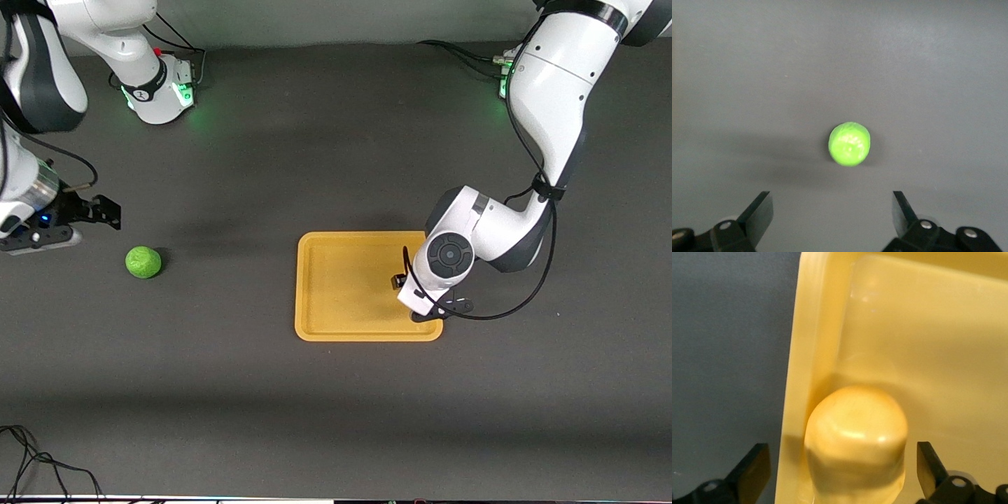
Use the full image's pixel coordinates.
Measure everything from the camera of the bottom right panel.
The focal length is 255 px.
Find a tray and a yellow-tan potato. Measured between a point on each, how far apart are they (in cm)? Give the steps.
Tray: pixel (803, 334), depth ≈ 14.2 cm
Yellow-tan potato: pixel (856, 455), depth ≈ 13.8 cm
Difference across the image ≈ 7.2 cm
Depth difference = 14.2 − 13.8 = 0.4 cm
Total distance = √(difference across the image² + depth difference²) = √(7.2² + 0.4²) = 7.2 cm
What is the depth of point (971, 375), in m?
0.169
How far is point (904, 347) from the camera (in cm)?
16.6
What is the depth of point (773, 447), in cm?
20.3
